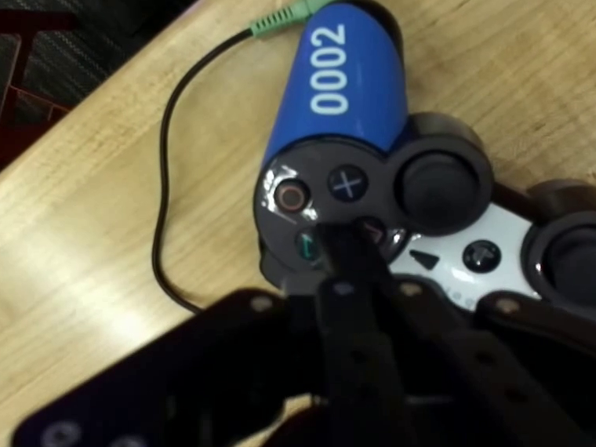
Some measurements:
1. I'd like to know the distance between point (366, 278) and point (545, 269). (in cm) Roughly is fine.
6
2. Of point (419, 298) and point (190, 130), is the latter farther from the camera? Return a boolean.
True
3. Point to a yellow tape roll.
Not in frame.
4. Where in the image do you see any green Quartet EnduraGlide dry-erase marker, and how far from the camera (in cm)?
Not in frame.
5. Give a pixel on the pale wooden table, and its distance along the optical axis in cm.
(37, 271), 24cm
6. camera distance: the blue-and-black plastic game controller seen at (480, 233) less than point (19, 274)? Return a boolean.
True
